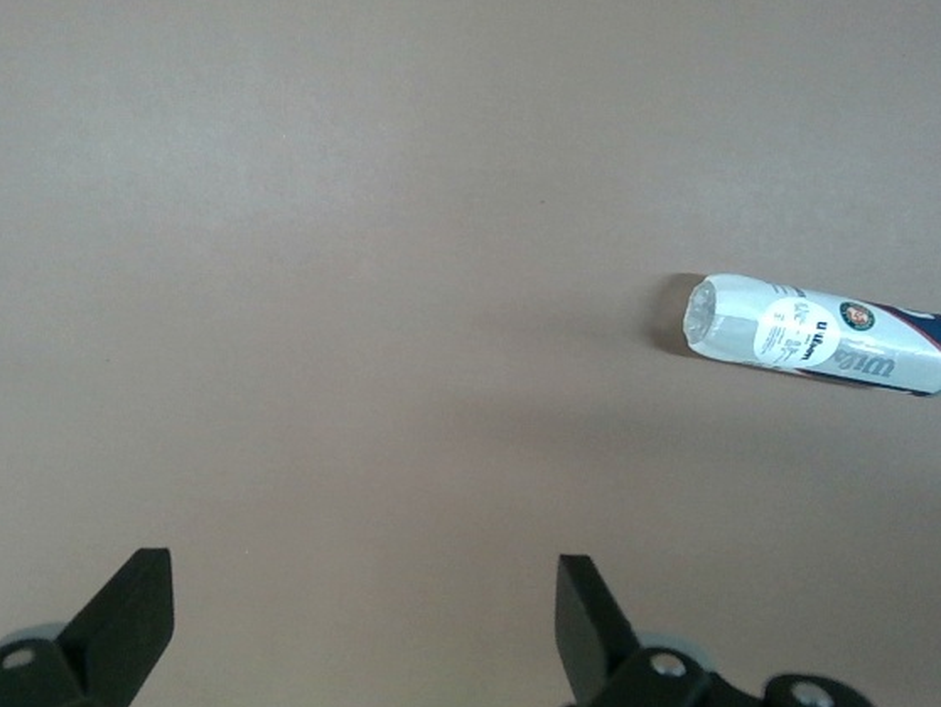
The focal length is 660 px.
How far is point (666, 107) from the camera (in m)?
0.586
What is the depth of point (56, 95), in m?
0.592
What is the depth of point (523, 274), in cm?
61.3
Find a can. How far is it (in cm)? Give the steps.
Location: (751, 321)
Endpoints: (808, 376), (822, 294)
Apparent size = √((822 - 808)² + (376 - 294)²) = 83 px
Physical size ≈ 7.1 cm
Distance = focal length × physical size / apparent size = 660 × 7.1 / 83 = 56.5 cm
